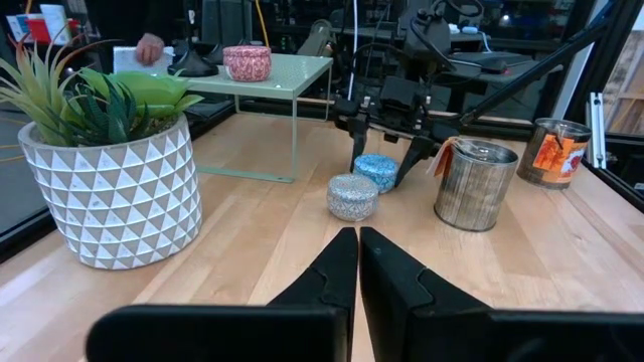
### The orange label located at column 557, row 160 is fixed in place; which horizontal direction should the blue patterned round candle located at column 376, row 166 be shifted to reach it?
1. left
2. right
2. right

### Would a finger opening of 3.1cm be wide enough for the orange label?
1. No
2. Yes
1. No

